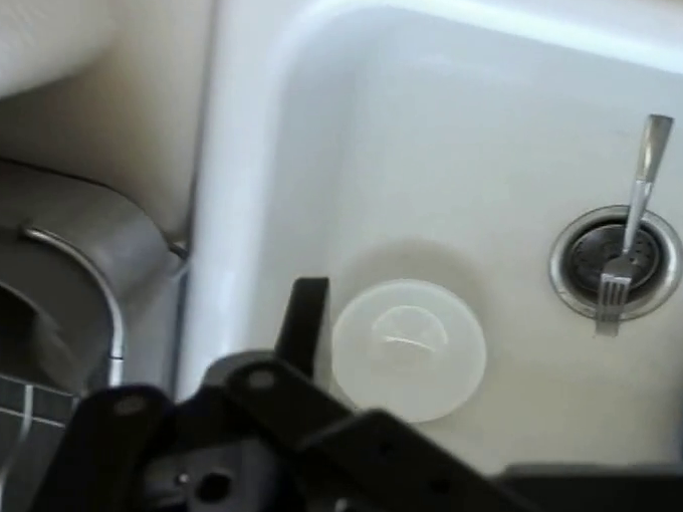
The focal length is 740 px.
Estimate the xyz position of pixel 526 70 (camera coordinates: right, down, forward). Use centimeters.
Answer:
(14.8, -14.8, 57.2)

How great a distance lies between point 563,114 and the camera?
0.586m

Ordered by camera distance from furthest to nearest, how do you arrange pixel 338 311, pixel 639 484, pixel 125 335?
pixel 338 311
pixel 125 335
pixel 639 484

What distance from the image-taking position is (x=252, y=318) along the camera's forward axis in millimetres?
497

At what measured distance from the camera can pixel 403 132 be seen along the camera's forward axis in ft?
1.986

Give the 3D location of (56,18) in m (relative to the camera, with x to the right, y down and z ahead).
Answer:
(-0.141, -0.118, 0.372)

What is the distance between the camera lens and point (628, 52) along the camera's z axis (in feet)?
1.221

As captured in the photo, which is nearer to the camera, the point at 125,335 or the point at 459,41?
the point at 125,335

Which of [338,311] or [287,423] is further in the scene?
[338,311]

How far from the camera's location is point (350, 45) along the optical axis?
44.3 centimetres

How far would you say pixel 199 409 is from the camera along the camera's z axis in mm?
119

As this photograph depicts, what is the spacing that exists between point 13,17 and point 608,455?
0.637 meters

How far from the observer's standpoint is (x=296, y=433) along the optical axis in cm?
10.3

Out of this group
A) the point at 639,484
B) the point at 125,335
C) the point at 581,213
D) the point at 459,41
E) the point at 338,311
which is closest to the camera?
the point at 639,484

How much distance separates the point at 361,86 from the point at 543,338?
291 millimetres

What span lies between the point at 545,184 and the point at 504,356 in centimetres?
17.6

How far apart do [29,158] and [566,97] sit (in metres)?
0.396

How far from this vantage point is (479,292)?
668 millimetres

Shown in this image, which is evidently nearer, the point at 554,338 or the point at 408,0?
the point at 408,0

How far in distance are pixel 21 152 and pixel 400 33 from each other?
0.287 m

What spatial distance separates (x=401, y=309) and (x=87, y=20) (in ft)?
1.199

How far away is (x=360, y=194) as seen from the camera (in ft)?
2.072

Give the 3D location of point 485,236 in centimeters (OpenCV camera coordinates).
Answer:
(12.8, -1.7, 64.3)
